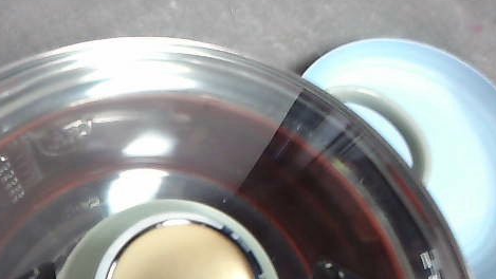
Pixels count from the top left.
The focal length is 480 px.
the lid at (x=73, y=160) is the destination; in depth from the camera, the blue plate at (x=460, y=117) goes closer
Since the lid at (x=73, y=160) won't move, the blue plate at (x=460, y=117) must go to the left in the image to meet it.
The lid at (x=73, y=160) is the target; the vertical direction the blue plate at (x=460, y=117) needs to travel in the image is down.
